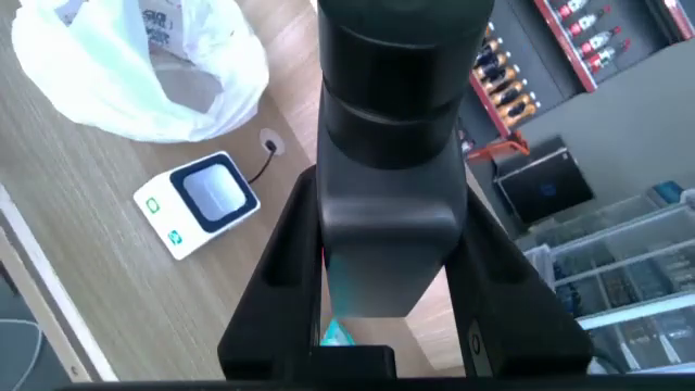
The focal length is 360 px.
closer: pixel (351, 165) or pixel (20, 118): pixel (351, 165)
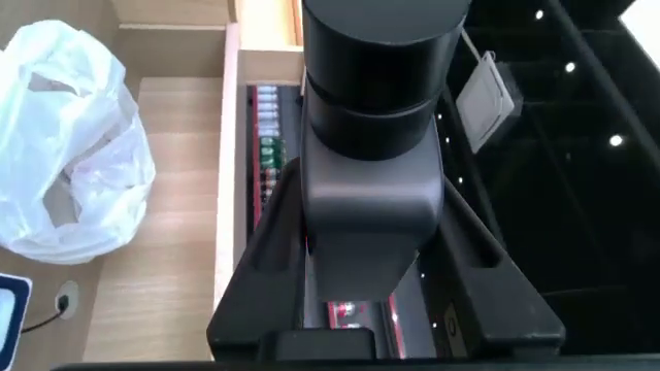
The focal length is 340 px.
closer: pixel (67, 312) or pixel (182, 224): pixel (67, 312)
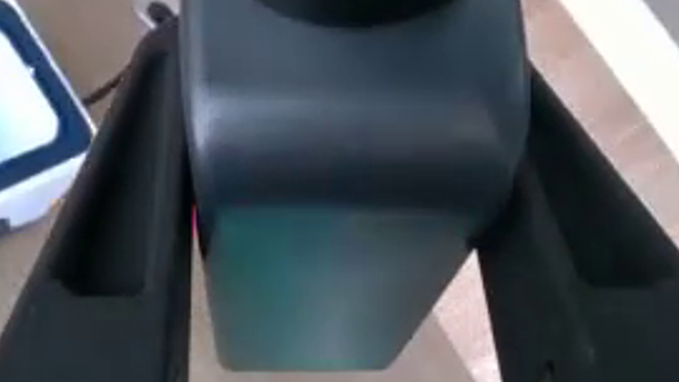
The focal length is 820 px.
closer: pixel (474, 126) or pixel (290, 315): pixel (474, 126)
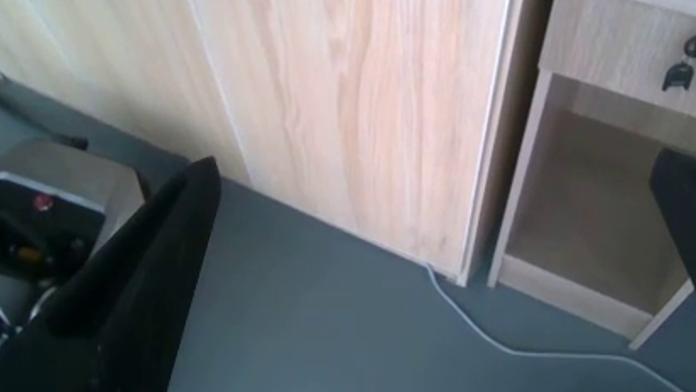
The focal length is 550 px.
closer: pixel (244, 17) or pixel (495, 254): pixel (244, 17)
